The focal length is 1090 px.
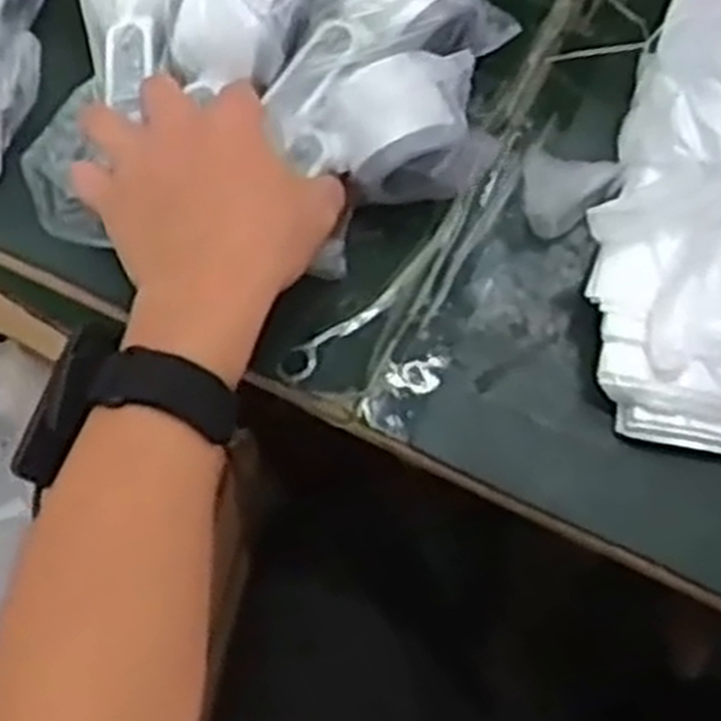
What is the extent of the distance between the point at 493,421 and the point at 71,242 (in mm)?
230

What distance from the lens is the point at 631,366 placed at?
0.505 meters

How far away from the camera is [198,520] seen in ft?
1.403

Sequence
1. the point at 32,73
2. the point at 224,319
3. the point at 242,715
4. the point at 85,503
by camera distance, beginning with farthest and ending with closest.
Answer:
the point at 242,715
the point at 32,73
the point at 224,319
the point at 85,503

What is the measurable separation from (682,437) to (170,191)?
0.258m

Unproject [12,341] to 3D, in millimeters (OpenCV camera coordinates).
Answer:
(-251, -15, 801)

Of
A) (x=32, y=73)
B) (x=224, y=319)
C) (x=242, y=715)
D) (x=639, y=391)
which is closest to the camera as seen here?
(x=224, y=319)

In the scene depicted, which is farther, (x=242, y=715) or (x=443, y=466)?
(x=242, y=715)

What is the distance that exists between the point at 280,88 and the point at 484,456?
0.205 m

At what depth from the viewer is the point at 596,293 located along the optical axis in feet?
1.689

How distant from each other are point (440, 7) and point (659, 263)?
0.166m

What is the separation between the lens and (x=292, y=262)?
48.5 centimetres

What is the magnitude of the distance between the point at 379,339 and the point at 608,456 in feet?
0.406

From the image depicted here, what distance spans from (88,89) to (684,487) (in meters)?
0.357

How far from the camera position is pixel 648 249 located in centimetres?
51.1

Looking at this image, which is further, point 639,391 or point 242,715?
point 242,715

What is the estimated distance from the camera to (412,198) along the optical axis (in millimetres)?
545

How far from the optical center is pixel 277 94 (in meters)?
0.530

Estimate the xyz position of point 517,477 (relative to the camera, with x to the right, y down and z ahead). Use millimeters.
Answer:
(76, 56, 527)

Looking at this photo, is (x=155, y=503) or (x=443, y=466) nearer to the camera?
(x=155, y=503)

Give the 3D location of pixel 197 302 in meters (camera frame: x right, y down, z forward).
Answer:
(-0.067, -0.024, 0.452)

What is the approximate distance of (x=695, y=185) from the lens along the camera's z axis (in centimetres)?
50.0

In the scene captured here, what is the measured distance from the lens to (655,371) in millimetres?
503
